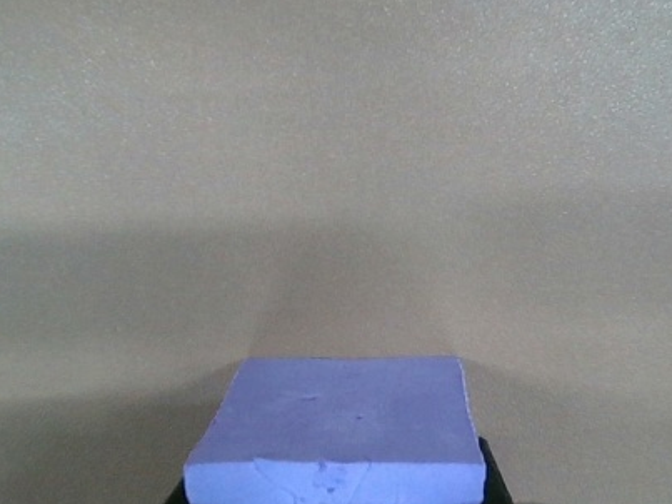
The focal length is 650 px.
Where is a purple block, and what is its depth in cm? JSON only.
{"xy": [336, 473], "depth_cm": 12.1}
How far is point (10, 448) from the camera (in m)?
0.180
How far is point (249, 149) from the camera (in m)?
0.168
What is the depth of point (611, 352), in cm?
17.9
